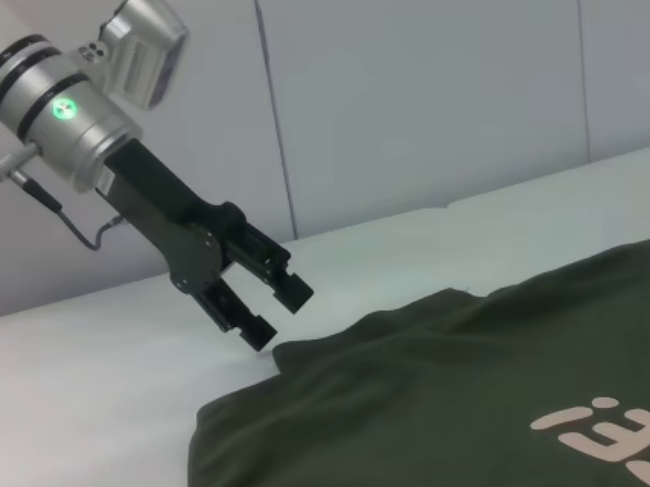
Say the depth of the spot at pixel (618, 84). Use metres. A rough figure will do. 1.09 metres.
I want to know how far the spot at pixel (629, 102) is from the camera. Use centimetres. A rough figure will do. 111 centimetres.
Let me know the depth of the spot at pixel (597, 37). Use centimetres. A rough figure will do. 107 centimetres.
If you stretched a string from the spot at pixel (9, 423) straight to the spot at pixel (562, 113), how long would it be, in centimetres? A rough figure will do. 72 centimetres.
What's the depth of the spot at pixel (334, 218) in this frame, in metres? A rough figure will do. 0.97 metres.
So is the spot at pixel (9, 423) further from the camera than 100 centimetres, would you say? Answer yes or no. No.
